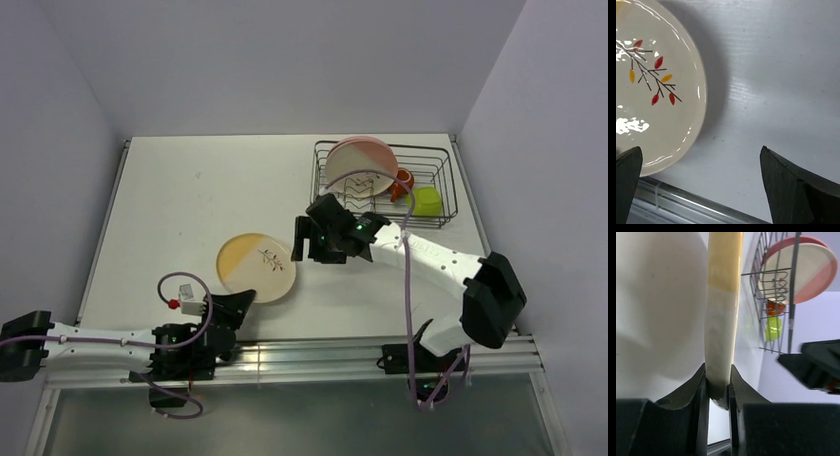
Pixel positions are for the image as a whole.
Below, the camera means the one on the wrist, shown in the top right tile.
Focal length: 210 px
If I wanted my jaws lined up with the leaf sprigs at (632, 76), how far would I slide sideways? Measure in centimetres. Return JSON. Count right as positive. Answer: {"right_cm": -8.1}
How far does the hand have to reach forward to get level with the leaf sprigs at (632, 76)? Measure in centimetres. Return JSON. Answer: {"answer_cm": 11.5}
